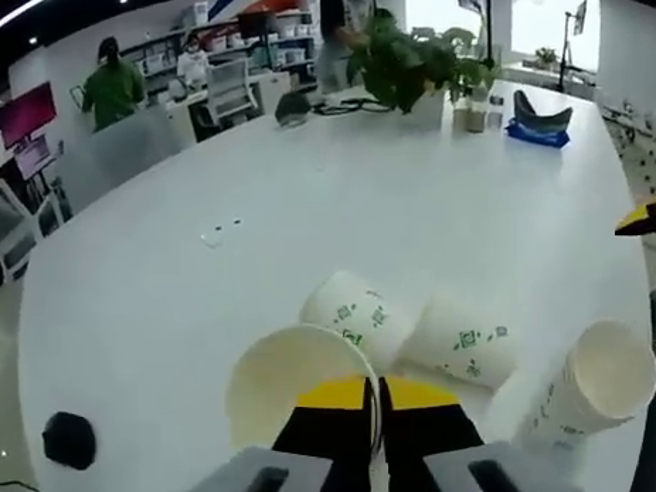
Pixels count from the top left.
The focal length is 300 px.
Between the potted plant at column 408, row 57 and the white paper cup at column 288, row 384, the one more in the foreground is the white paper cup.
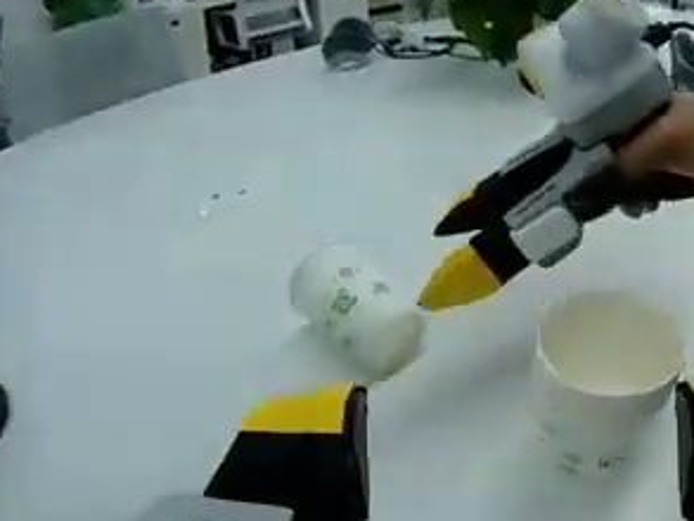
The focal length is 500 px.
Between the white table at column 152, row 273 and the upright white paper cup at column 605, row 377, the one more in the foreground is the upright white paper cup.
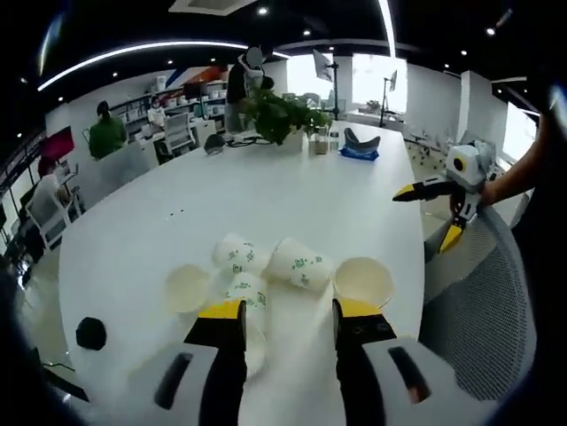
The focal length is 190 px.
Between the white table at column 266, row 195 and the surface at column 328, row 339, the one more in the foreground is the surface at column 328, row 339.
